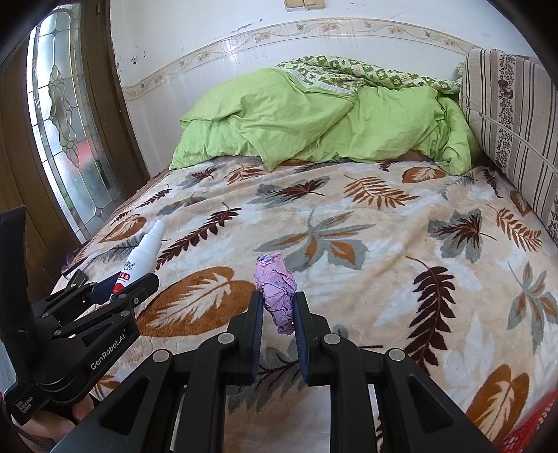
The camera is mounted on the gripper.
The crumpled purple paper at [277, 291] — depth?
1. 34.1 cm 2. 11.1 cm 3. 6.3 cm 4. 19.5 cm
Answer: 2. 11.1 cm
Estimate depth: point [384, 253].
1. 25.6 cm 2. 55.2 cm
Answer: 1. 25.6 cm
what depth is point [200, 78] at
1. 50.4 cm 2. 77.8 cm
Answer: 2. 77.8 cm
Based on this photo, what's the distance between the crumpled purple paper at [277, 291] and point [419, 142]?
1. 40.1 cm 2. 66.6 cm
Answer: 2. 66.6 cm
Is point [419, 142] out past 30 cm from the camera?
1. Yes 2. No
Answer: 1. Yes
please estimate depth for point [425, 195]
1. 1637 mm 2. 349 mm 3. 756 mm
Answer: 2. 349 mm
